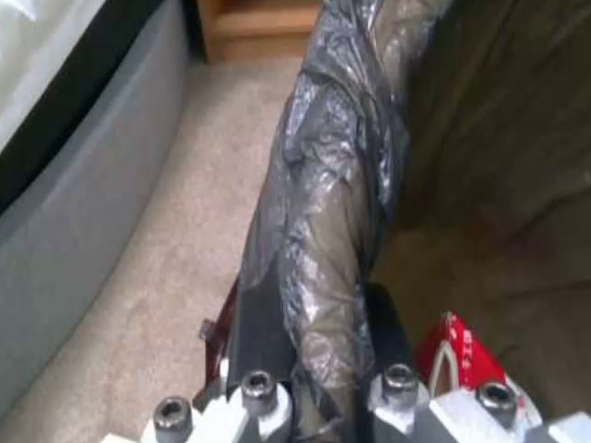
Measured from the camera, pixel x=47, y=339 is twenty-six inches away.
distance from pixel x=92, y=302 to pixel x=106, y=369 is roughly five inches
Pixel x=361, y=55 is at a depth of five inches.
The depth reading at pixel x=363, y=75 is five inches.
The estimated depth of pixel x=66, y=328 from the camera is twenty-seven inches.
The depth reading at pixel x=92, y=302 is thirty inches.
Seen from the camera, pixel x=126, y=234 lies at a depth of thirty-two inches.
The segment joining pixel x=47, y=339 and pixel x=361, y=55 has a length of twenty-seven inches.
